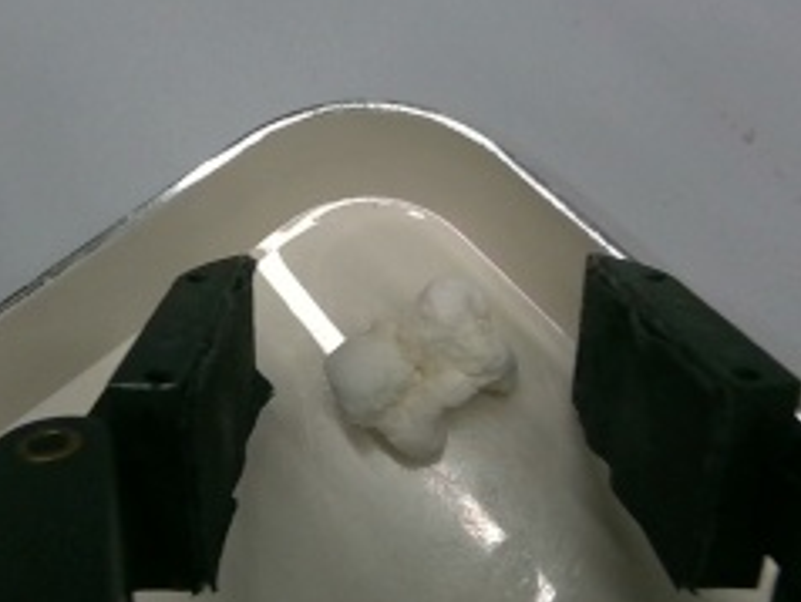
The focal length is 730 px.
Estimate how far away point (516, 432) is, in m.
0.109
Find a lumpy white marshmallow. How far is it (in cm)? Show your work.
Pixel: (419, 361)
Edge pixels: (353, 425), (497, 325)
Span in the image = sqrt((497 - 353)^2 + (425 - 325)^2) = 175 px
Actual span ≈ 2.5 cm
Distance from the camera = focal length * actual span / span in the image = 730 * 2.5 / 175 = 10.4 cm
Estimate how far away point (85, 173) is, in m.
0.142
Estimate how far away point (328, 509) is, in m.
0.107
